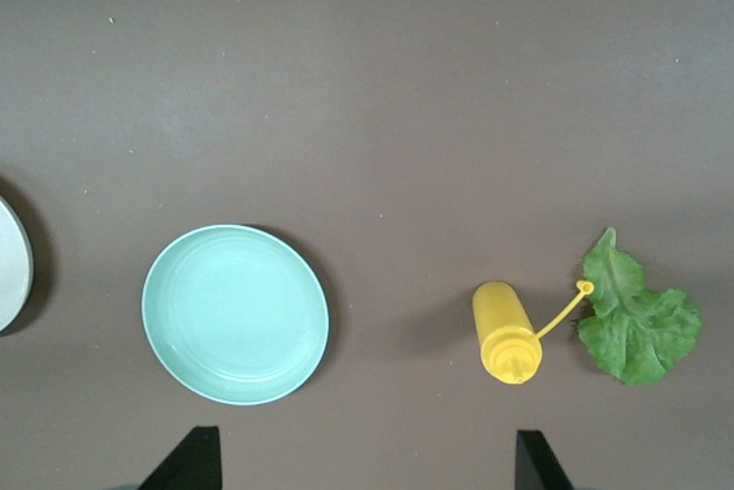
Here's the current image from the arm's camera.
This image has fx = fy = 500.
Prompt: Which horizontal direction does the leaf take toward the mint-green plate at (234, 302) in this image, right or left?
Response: left

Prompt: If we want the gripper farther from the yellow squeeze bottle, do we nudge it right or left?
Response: left

